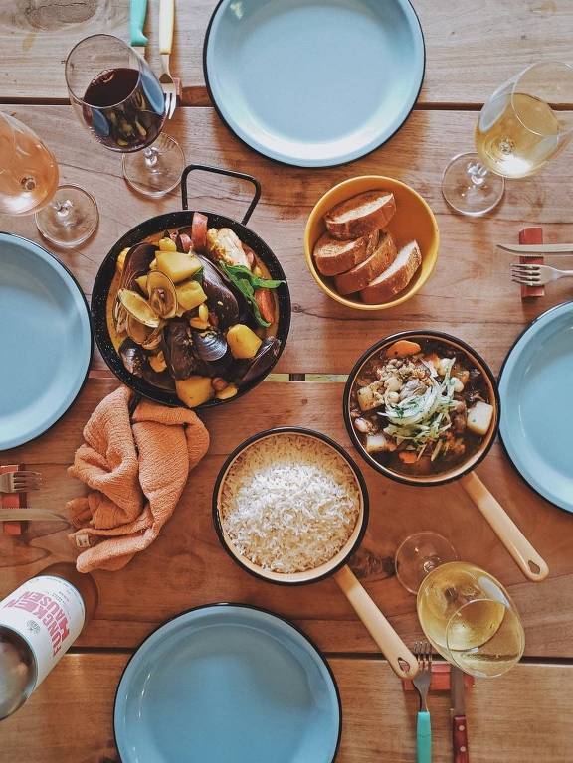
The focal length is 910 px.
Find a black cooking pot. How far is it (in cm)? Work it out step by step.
Pixel: (155, 229)
Opposite edges: (115, 375), (259, 184)
Size in pixels = √((259 - 115)² + (375 - 184)²) = 239 px
Real size ≈ 25.6 cm
Depth = focal length × real size / size in pixels = 910 × 25.6 / 239 = 97.5 cm
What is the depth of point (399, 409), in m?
0.970
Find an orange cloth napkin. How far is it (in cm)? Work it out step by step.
Pixel: (130, 476)
Opposite edges: (89, 571), (162, 406)
Size in pixels = √((162 - 89)² + (571 - 406)²) = 180 px
Real size ≈ 19.8 cm
Depth = focal length × real size / size in pixels = 910 × 19.8 / 180 = 100.1 cm
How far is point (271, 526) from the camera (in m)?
0.978
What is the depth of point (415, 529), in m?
1.030
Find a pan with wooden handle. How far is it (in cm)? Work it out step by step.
Pixel: (332, 564)
Opposite edges: (239, 445), (414, 674)
Size in pixels = √((414 - 239)² + (674 - 445)²) = 288 px
Real size ≈ 30.6 cm
Depth = focal length × real size / size in pixels = 910 × 30.6 / 288 = 96.7 cm
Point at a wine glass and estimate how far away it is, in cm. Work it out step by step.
Pixel: (123, 110)
Opposite edges: (86, 39), (167, 192)
Size in pixels = √((167 - 86)² + (192 - 39)²) = 173 px
Real size ≈ 18.1 cm
Depth = focal length × real size / size in pixels = 910 × 18.1 / 173 = 95.2 cm
